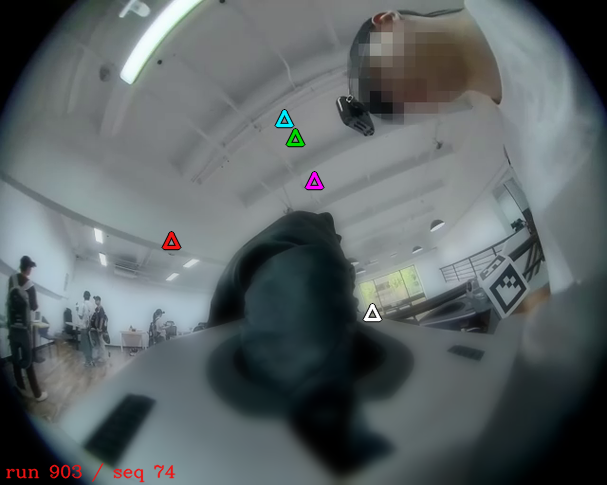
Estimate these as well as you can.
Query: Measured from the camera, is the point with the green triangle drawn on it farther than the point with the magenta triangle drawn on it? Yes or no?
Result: no
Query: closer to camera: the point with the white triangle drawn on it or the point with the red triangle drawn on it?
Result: the point with the red triangle drawn on it
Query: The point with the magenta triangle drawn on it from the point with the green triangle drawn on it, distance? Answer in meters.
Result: roughly 1.19 m
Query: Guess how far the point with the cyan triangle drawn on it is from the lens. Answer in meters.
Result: roughly 1.66 m
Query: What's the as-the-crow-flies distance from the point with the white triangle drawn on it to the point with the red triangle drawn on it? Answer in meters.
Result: roughly 8.19 m
